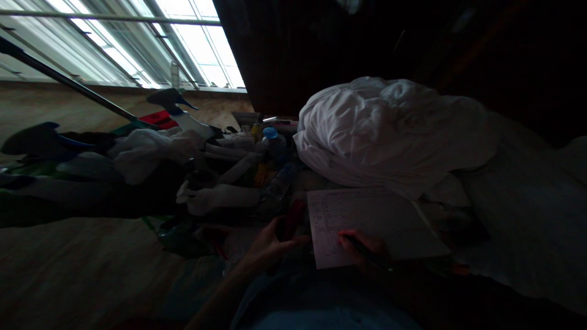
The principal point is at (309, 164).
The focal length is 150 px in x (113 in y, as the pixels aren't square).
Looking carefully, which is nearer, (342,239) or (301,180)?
(342,239)

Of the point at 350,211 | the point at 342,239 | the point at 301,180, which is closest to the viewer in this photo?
the point at 342,239

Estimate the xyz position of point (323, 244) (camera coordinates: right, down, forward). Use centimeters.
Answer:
(3.2, 23.7, 32.4)

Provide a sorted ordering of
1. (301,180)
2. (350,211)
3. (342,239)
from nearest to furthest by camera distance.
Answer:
(342,239)
(350,211)
(301,180)

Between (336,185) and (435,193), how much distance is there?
0.914 feet

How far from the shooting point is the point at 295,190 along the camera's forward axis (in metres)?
0.459

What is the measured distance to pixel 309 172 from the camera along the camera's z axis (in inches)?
18.87

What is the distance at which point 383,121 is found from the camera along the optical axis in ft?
0.865

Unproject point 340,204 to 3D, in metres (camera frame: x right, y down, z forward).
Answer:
(0.085, 0.147, 0.396)

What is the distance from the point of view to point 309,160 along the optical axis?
0.399 m

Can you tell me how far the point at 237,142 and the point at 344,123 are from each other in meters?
0.335

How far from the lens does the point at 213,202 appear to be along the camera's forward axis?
13.58 inches

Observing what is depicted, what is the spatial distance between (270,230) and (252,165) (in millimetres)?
260

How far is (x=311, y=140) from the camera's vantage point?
16.11 inches

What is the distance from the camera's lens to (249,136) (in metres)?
0.463

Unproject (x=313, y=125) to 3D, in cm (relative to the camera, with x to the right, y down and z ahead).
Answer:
(1.0, -13.2, 36.5)

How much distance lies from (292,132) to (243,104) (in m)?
2.928

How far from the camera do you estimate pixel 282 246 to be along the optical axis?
0.787 ft

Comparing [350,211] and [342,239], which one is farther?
[350,211]

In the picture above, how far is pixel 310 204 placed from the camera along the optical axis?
0.392 meters

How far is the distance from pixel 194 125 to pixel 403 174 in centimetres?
60.5

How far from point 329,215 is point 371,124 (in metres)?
0.299
